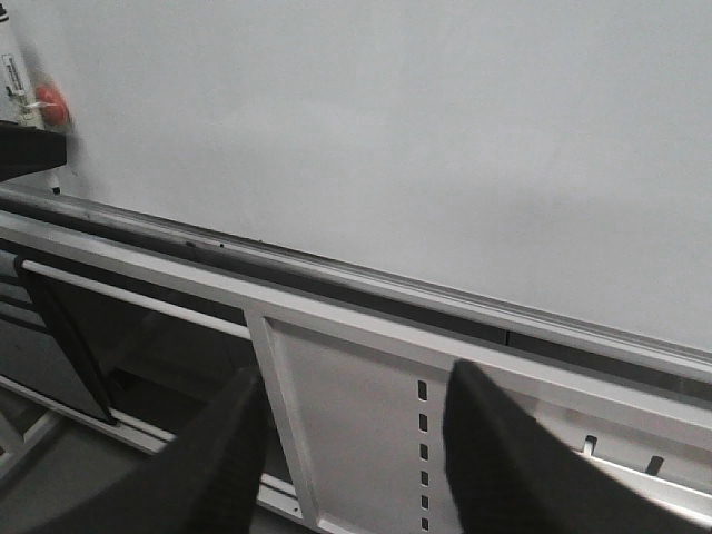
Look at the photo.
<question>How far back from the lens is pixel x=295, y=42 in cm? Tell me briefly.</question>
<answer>Somewhere near 27.7 cm.</answer>
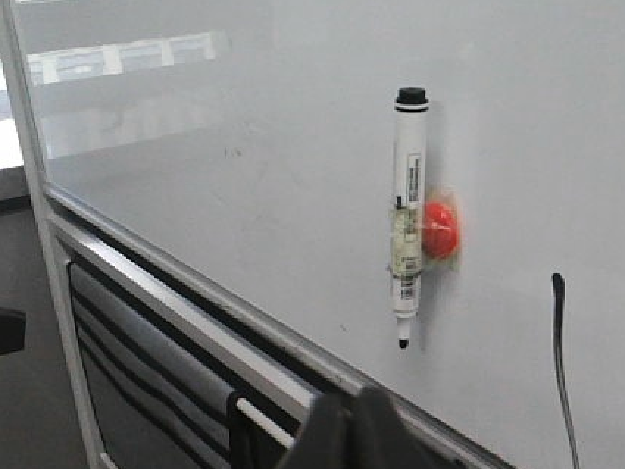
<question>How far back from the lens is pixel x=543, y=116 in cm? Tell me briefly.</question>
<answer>Somewhere near 29.1 cm.</answer>
